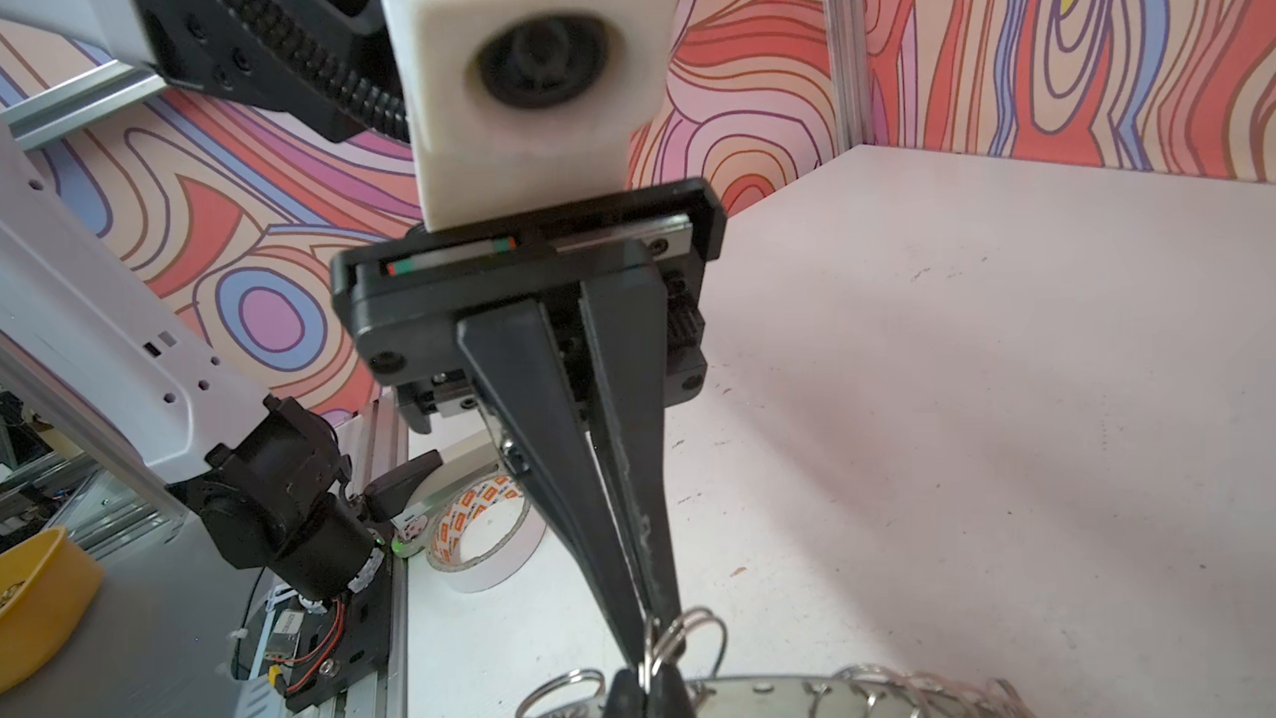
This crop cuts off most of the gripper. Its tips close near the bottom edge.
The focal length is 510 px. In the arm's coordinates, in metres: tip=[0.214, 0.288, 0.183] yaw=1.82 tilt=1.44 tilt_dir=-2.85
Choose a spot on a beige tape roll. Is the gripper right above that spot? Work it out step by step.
Beige tape roll: pixel (491, 524)
Spot straight below the gripper: below the image
Error right in the image ≈ -0.176 m
Error up in the image ≈ 0.228 m
Image right, in the arm's axes = (cos(yaw), sin(yaw)) = (cos(1.82), sin(1.82)) = (-0.247, 0.969)
Image up, in the arm's axes = (-sin(yaw), cos(yaw)) = (-0.969, -0.247)
Move = error right · image right + error up · image up = -0.176 · (-0.247, 0.969) + 0.228 · (-0.969, -0.247) = (-0.177, -0.227) m
Goal = tip + move = (0.214, 0.288) + (-0.177, -0.227) = (0.037, 0.061) m
Distance to move = √((-0.177)² + (-0.227)²) = 0.288 m
Lined up (within 0.02 m)? 0.288 ≥ 0.02, so no
